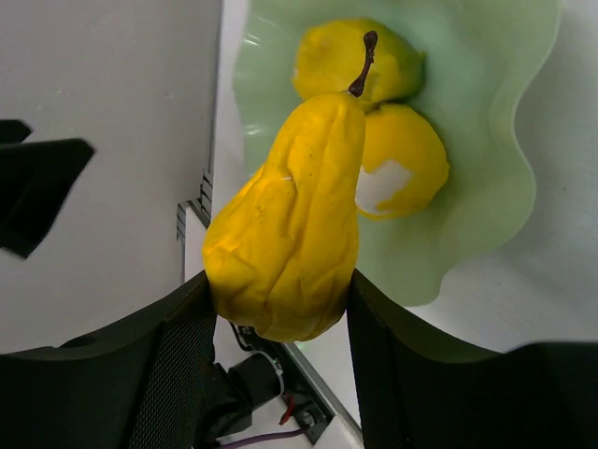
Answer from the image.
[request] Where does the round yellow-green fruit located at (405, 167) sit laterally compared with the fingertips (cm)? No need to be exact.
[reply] Right: 6 cm
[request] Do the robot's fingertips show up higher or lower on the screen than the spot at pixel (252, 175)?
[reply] Lower
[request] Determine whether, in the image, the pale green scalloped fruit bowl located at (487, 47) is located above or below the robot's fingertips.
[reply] Above
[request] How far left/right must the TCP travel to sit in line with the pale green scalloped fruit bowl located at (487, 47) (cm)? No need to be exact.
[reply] Right: 10 cm
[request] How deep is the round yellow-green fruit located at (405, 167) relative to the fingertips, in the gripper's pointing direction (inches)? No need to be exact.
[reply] About 3 in
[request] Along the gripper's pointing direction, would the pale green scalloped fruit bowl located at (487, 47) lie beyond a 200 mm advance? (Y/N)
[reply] N
